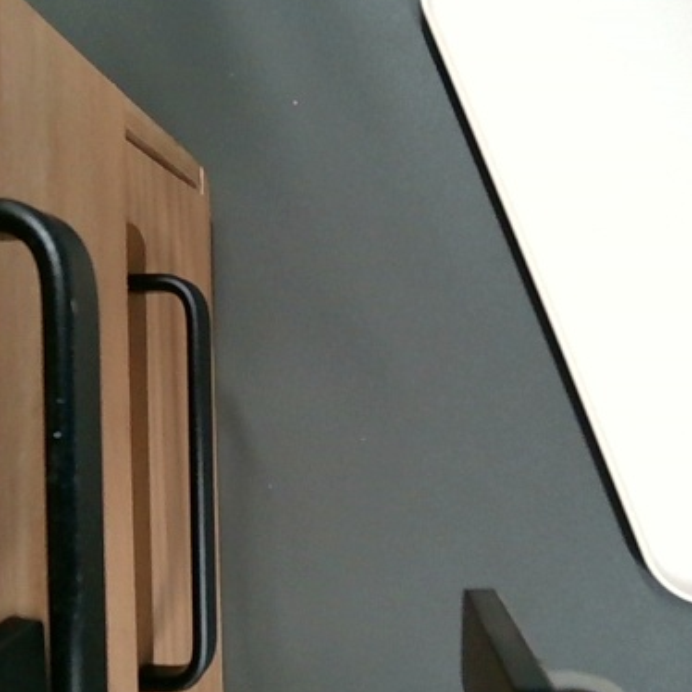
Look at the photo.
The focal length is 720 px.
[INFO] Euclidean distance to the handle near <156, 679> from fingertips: 15.6 cm.
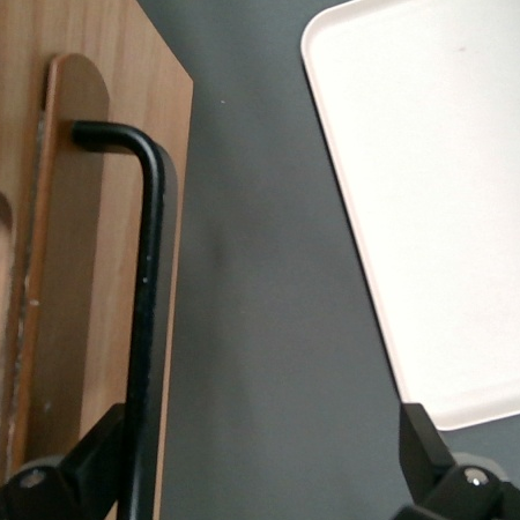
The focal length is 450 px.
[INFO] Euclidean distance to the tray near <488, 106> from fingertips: 34.4 cm.
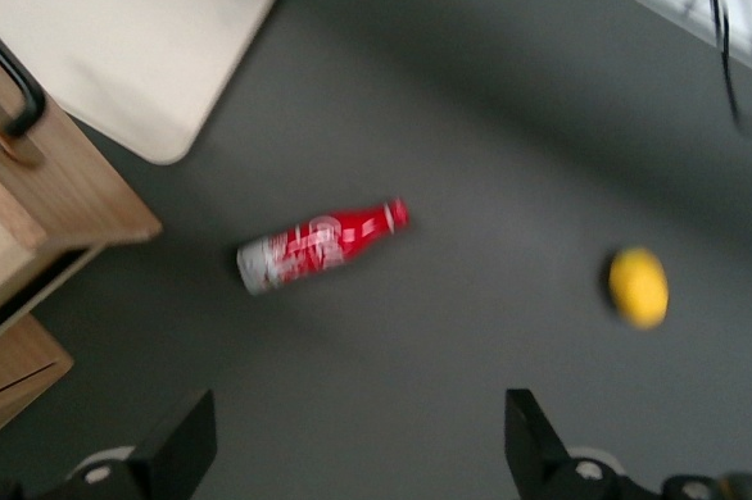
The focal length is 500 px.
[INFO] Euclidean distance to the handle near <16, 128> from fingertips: 28.2 cm.
